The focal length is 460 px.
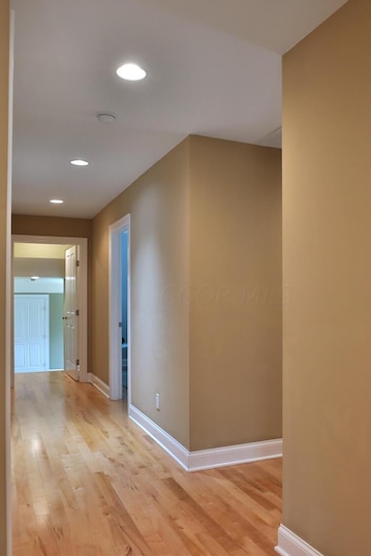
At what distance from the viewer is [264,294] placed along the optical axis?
3666mm

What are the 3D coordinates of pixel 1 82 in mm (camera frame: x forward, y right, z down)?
(1508, -559, -599)

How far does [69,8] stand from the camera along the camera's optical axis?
2050 mm

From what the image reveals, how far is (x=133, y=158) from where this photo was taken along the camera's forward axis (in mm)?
4243

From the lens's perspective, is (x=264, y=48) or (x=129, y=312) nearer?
(x=264, y=48)

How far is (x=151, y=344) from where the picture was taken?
4.32 metres

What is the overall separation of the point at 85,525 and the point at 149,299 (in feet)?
7.06

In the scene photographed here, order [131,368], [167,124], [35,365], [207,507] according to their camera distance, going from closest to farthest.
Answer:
1. [207,507]
2. [167,124]
3. [131,368]
4. [35,365]

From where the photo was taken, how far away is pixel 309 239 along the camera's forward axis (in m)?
2.12

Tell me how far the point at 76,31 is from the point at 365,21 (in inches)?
50.0

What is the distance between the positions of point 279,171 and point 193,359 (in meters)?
1.66

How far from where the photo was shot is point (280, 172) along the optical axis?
3.85 m

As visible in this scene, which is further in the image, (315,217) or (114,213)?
(114,213)

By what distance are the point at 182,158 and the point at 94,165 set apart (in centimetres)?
118

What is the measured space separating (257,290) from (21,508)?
2.19 meters

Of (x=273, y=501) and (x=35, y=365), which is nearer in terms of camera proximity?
(x=273, y=501)

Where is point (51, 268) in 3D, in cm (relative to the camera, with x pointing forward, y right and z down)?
(1053, -292, -20)

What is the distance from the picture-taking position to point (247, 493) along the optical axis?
2974mm

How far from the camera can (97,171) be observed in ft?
15.4

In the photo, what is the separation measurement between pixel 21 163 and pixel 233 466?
3244 millimetres

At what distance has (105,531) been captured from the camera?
255cm

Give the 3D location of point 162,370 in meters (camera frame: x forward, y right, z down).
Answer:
(4.00, -0.19, 0.80)

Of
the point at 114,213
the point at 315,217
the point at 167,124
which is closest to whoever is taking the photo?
the point at 315,217
